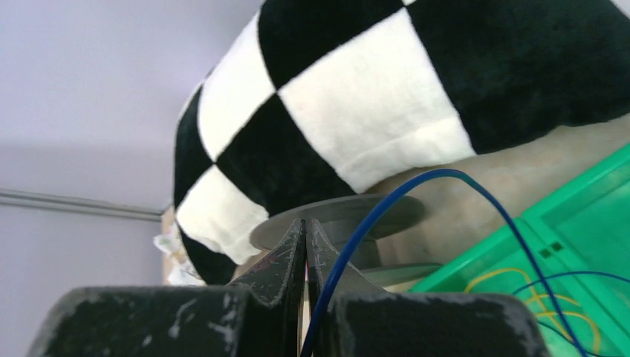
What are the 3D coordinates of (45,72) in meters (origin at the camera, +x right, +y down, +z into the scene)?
(-0.465, -0.186, 0.547)

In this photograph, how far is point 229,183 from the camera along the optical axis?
1.411 feet

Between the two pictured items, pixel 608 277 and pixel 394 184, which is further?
pixel 394 184

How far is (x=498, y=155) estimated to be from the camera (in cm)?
36.3

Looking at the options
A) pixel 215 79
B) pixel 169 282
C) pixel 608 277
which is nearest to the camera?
pixel 608 277

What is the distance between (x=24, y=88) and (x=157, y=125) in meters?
0.223

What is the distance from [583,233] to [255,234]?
315mm

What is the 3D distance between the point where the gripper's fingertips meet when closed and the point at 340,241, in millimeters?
189

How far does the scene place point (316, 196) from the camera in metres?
0.385

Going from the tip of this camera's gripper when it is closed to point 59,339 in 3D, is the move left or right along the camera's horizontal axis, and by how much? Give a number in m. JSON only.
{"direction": "left", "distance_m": 0.020}

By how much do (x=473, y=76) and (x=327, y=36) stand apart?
13.9cm

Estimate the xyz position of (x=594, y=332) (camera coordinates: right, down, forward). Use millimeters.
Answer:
(242, 131, 275)

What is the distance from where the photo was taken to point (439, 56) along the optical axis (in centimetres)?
27.2

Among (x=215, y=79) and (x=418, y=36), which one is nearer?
(x=418, y=36)

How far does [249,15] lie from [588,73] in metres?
0.489

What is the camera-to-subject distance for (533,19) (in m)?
0.237

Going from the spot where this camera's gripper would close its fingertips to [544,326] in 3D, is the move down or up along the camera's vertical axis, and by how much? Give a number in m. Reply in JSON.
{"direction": "down", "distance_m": 0.117}

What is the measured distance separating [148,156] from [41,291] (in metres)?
0.388

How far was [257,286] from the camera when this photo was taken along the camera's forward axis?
2.93 inches

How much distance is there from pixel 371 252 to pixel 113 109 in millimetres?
602

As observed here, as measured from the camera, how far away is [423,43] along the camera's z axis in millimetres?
273

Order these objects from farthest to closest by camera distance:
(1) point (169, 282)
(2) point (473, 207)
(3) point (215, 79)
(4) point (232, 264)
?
1. (1) point (169, 282)
2. (4) point (232, 264)
3. (3) point (215, 79)
4. (2) point (473, 207)

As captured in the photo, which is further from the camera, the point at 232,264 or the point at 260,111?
the point at 232,264

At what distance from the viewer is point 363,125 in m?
0.330

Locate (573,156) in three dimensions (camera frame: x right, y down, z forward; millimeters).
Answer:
(257, -24, 316)

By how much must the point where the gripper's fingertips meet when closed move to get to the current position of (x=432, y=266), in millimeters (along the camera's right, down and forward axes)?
(112, 58, 145)

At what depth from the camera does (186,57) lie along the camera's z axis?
0.588m
